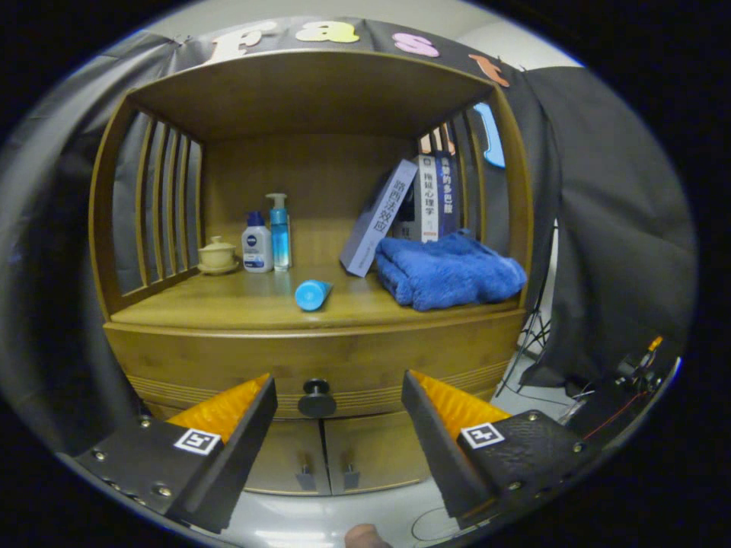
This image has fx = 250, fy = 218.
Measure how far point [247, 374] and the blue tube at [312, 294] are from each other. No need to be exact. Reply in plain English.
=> The distance from point [247, 374] to the blue tube at [312, 294] is 130 mm.
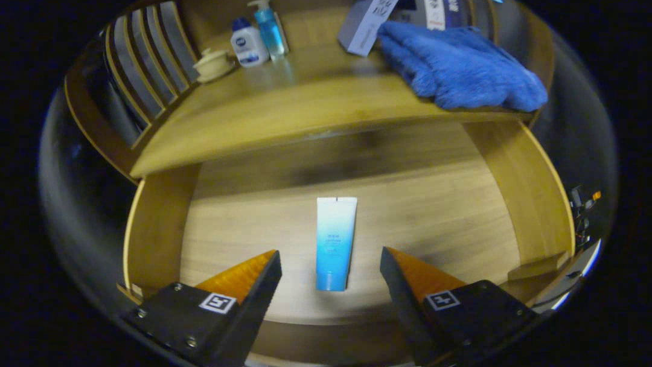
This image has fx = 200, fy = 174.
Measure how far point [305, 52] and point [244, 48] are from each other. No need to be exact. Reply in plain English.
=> The distance from point [305, 52] to point [244, 48] is 118 mm.
